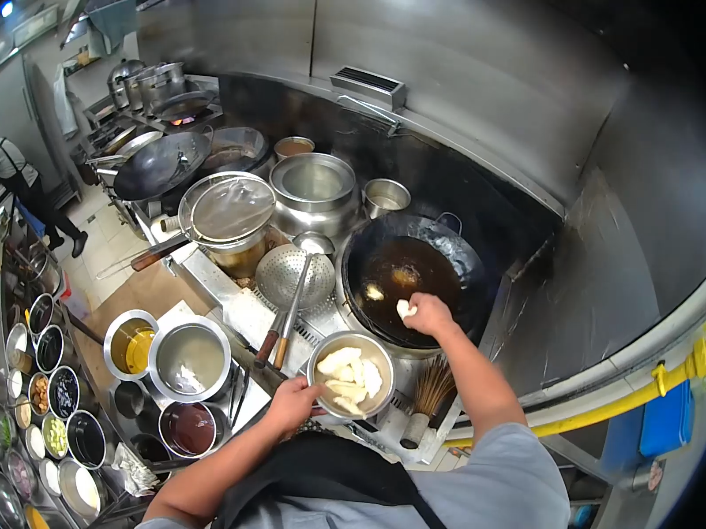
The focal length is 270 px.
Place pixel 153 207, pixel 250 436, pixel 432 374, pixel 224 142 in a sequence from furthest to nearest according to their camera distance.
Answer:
pixel 224 142 → pixel 153 207 → pixel 432 374 → pixel 250 436

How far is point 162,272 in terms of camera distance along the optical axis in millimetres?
1381

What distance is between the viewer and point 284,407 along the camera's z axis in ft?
1.167

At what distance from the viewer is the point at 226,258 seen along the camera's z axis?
734 millimetres

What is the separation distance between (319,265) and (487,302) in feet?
1.849

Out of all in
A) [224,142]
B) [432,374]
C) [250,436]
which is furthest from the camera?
[224,142]

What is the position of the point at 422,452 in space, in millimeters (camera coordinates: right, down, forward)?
(192, 477, 559)

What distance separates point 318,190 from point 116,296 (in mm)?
1565

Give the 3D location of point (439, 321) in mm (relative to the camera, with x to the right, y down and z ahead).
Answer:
(179, 114, 528)

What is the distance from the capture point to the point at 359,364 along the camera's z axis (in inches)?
20.00

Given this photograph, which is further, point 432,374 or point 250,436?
point 432,374

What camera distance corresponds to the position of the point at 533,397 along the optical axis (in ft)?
1.375

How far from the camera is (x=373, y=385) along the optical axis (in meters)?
0.484

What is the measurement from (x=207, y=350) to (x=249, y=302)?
330mm

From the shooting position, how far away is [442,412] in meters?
0.676

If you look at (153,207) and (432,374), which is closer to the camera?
(432,374)

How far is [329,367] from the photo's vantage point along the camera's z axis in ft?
1.544

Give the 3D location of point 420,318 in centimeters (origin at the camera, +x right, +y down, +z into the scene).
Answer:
(14.7, 11.5, 57.1)

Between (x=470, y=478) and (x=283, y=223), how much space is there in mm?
918

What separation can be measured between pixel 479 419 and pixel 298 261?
0.673 meters

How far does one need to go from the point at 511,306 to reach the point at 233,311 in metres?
0.894

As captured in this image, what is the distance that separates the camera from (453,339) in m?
0.478
